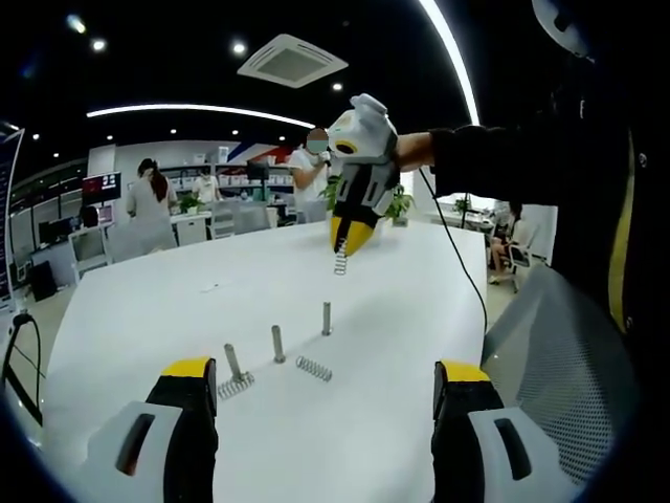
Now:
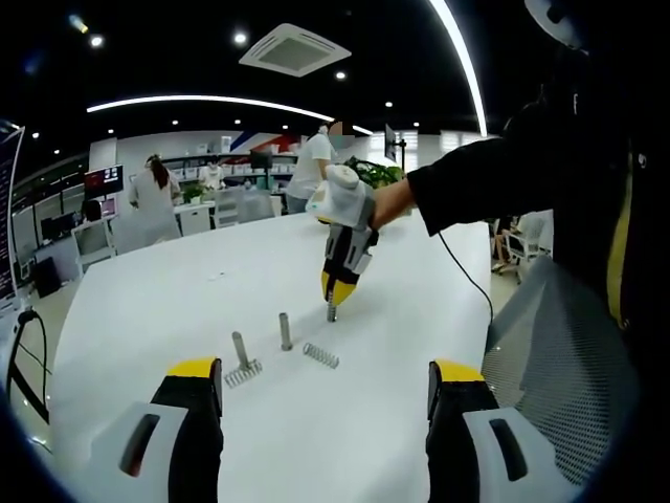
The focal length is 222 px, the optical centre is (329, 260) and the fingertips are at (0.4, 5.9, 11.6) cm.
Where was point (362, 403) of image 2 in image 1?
[357, 416]
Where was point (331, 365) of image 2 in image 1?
[324, 378]
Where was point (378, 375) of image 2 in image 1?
[373, 388]
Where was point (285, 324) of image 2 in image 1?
[277, 336]
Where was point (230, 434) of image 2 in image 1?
[224, 441]
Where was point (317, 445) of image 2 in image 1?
[310, 457]
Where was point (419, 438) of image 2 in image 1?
[420, 446]
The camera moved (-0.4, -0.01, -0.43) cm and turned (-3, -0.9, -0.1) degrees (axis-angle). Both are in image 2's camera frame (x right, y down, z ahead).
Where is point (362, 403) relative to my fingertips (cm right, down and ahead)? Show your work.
Same point in image 1: (357, 416)
Lens distortion: too large to triangulate
Depth by eye ≈ 21.1 cm
Right of the camera ≈ 3.8 cm
Down from the camera ≈ 16.2 cm
From the fingertips = (right, down, depth) − fingertips = (3.8, 16.2, 21.1) − (0.4, 5.9, 11.6) = (3.4, 10.3, 9.5) cm
Between the fingers? no
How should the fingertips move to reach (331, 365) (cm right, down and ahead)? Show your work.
Same point in image 1: (324, 378)
Lens distortion: small
Without the rotation = (324, 378) rotated by (3, 0.9, 0.1) degrees = (327, 363)
Disparity in x = 327 − 331 = -4 px, too small to triangulate
Depth by eye ≈ 27.0 cm
Right of the camera ≈ 0.3 cm
Down from the camera ≈ 13.9 cm
From the fingertips = (right, down, depth) − fingertips = (0.3, 13.9, 27.0) − (0.4, 5.9, 11.6) = (-0.1, 8.0, 15.4) cm
Between the fingers? no
